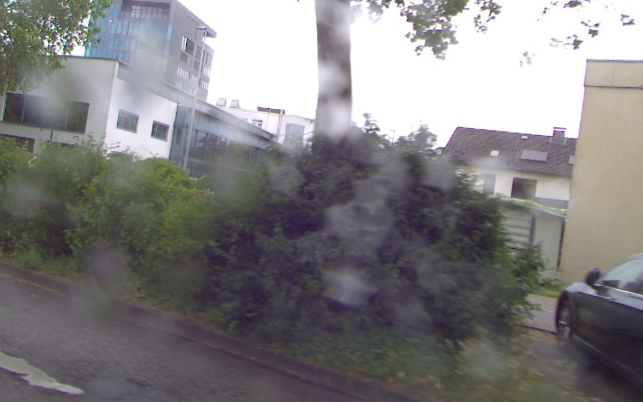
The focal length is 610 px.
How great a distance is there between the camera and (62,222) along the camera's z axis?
858 cm

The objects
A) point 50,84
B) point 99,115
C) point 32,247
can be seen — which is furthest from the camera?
point 99,115

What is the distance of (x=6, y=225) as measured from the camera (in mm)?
9100

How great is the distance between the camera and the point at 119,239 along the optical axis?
781 centimetres

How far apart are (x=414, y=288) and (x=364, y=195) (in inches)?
42.8

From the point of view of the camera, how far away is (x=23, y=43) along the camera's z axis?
33970 millimetres

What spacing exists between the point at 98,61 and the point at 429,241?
47.0 m

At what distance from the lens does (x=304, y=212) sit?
6.71m

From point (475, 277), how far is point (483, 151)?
2018 inches

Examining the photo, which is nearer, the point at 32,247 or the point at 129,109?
the point at 32,247

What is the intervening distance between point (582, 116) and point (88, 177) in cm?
1741

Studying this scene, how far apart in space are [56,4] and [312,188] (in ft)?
140

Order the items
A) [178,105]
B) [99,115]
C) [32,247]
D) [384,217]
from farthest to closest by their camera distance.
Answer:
[178,105]
[99,115]
[32,247]
[384,217]

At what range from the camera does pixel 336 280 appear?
20.4 ft

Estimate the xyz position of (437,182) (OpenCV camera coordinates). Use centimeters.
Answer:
(128, -20, 688)

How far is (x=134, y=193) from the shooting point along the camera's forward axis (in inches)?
322

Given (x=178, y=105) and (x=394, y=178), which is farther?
(x=178, y=105)

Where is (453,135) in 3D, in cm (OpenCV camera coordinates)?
(1266, -610, 5980)

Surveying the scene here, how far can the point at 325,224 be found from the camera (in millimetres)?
6540

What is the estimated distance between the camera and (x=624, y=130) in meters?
20.3

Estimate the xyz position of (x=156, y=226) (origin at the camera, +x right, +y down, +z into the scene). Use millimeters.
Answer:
(-2020, 291, 7422)

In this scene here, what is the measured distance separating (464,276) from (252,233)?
2274 millimetres

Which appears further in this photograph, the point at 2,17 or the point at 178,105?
the point at 178,105
